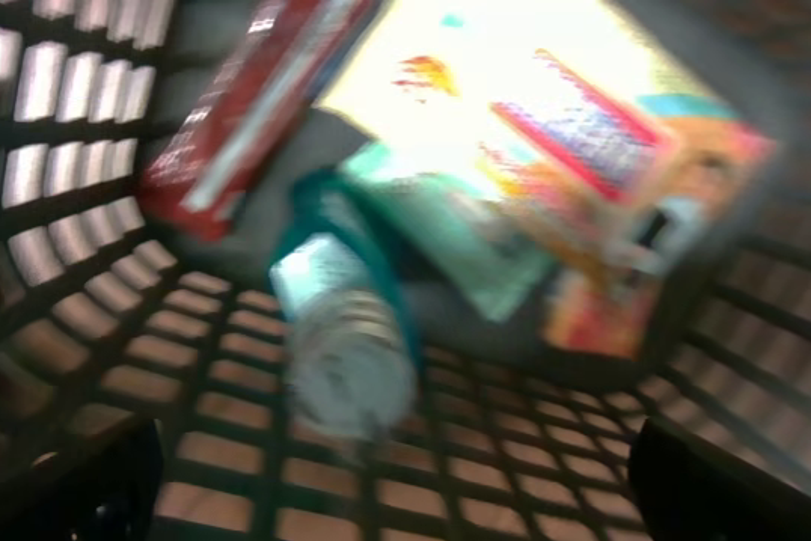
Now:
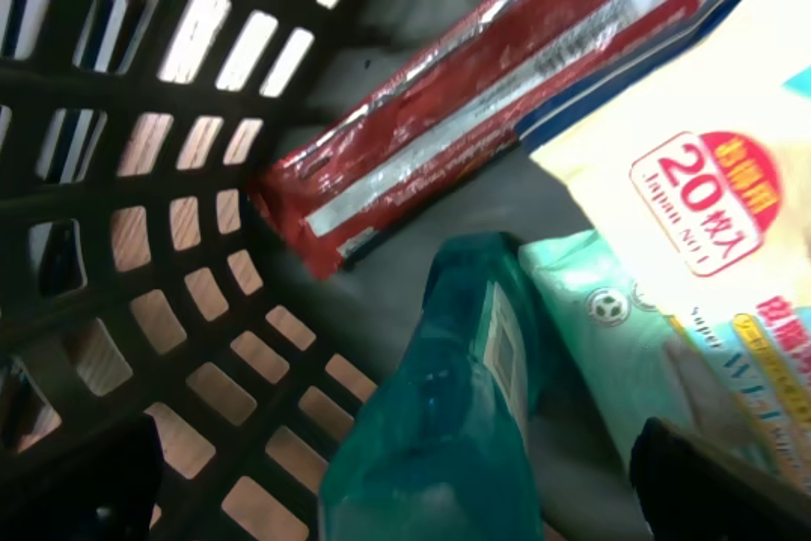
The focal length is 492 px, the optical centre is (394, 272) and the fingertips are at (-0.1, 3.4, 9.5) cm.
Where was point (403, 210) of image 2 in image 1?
[255, 170]
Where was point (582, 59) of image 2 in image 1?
[328, 38]
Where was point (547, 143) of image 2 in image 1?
[331, 93]
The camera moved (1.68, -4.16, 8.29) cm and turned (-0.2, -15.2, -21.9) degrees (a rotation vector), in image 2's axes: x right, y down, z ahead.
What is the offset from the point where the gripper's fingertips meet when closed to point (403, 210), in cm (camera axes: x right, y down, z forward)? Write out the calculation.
Same point in image 1: (255, 170)
Lens distortion: small
Corrected for the turn = (255, 170) rotated by (0.2, 15.2, 21.9) degrees = (432, 152)
Parallax in y = 152 - 210 = -58 px
Pixels from centre = 152 - 272 = -120 px
Depth = (focal length · move down - pixels from centre · move ahead) / parallax = (492 · (-4.16) - (-120) · 8.29) / (-58) = (-2046.72 - (-994.8)) / (-58) = -1051.92 / (-58) = 18.1 cm
Right of the camera = (x - centre x) · depth / focal length = (403 - 394) · 18.1 / 492 = 0.3 cm
Down from the camera = (y - centre y) · depth / focal length = (210 - 272) · 18.1 / 492 = -2.3 cm
Offset = (right, down, depth) - fingertips = (0.3, -2.3, 18.1) - (-0.1, 3.4, 9.5) = (0.4, -5.7, 8.6) cm
Would closing now pinch that exact spot? no
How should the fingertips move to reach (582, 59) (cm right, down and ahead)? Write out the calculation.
Same point in image 1: (328, 38)
Lens distortion: small
Corrected for the turn = (328, 38) rotated by (0.2, 15.2, 21.9) degrees = (551, 48)
Parallax in x = 551 - 582 = -31 px
Pixels from centre = 551 - 394 = 157 px
Depth = (focal length · move right - pixels from centre · move ahead) / parallax = (492 · 1.68 - 157 · 8.29) / (-31) = (826.56 - 1301.53) / (-31) = -474.97 / (-31) = 15.3 cm
Right of the camera = (x - centre x) · depth / focal length = (582 - 394) · 15.3 / 492 = 5.8 cm
Down from the camera = (y - centre y) · depth / focal length = (59 - 272) · 15.3 / 492 = -6.6 cm
Offset = (right, down, depth) - fingertips = (5.8, -6.6, 15.3) - (-0.1, 3.4, 9.5) = (5.9, -10.0, 5.8) cm
Would closing now pinch that exact spot? no
